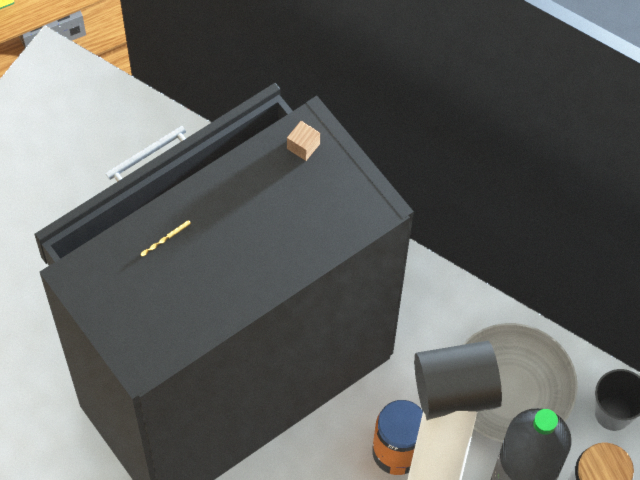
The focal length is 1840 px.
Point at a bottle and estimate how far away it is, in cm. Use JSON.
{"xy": [533, 447], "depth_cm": 242.6}
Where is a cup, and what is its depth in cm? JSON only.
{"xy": [617, 399], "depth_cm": 273.5}
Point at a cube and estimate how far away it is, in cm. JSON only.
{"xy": [303, 140], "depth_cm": 232.2}
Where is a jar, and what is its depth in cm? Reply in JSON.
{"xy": [396, 436], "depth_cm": 256.8}
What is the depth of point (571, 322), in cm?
325.1
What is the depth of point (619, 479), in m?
2.53
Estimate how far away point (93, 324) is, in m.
2.25
